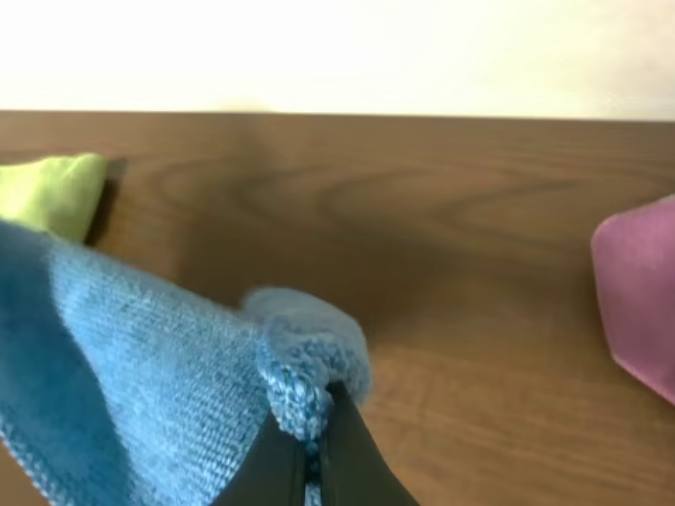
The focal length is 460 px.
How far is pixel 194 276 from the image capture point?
1.332ft

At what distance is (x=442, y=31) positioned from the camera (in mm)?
375

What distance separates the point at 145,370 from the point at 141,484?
3.2 cm

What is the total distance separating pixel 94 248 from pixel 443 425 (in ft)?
1.244

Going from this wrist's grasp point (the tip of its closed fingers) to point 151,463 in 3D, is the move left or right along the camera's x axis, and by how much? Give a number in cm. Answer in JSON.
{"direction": "left", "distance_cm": 4.7}

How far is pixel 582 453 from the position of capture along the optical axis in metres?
0.269

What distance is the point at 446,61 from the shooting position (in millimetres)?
396

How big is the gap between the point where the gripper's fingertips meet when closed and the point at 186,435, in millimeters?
47

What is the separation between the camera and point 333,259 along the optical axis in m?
0.377

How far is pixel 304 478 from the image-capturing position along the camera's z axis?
0.065 metres

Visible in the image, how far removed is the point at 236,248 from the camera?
0.409 metres

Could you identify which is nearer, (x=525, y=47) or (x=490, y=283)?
(x=490, y=283)

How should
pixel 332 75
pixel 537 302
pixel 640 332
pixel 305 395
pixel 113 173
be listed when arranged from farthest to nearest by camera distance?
pixel 113 173, pixel 332 75, pixel 537 302, pixel 640 332, pixel 305 395

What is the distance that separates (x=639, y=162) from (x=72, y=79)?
0.632m

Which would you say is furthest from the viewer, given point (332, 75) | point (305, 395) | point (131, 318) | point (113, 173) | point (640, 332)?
point (113, 173)

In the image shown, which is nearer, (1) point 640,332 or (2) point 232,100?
(1) point 640,332

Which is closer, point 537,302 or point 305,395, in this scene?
point 305,395

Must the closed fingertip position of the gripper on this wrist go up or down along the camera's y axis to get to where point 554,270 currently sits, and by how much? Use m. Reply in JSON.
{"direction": "up", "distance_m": 0.022}

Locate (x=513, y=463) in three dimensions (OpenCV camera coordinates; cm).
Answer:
(10.3, 12.4, 27.5)

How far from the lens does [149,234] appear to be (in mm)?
448

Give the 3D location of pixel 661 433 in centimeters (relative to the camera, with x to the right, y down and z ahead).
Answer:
(17.9, 10.0, 26.5)

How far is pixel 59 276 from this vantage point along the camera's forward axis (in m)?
0.157

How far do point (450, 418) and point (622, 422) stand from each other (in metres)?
0.095

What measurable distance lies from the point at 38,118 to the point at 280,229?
0.472m

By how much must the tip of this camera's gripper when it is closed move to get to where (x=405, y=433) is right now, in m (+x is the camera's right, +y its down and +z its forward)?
(0.050, 0.082, 0.203)

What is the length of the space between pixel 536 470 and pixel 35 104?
30.19 inches

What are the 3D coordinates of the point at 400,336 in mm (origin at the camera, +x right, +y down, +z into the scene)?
(44, 60, 330)
